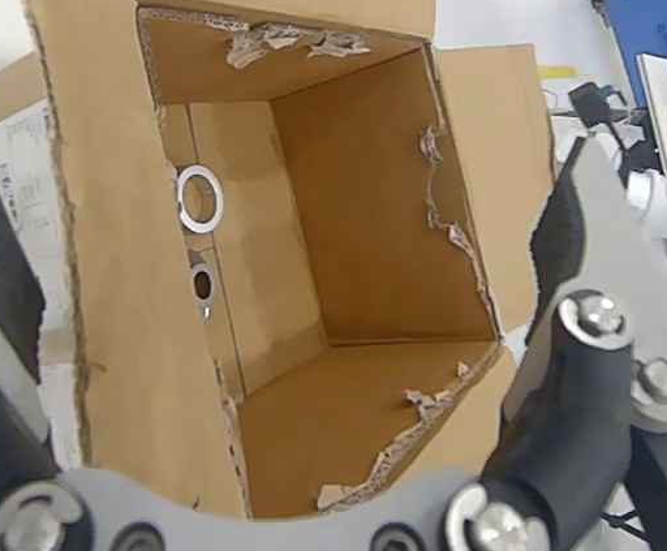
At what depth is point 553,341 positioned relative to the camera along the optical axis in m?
0.090

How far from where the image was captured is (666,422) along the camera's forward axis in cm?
8.9

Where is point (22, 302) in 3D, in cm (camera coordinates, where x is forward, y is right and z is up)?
(9.7, -4.9, -0.5)

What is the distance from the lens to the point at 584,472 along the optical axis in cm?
7.8

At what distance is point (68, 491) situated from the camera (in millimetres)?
66

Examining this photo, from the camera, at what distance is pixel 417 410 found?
1.317ft

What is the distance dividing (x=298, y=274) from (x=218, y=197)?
0.112 meters

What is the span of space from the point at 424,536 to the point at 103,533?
0.103 ft

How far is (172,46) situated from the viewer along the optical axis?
11.63 inches

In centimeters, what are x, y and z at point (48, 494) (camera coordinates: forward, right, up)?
(6.6, -2.8, -2.2)

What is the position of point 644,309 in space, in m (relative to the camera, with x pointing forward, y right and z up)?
(0.095, 0.043, -0.004)

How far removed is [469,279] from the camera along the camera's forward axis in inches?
19.30

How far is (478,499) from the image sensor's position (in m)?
0.070

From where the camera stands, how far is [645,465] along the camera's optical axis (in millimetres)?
92
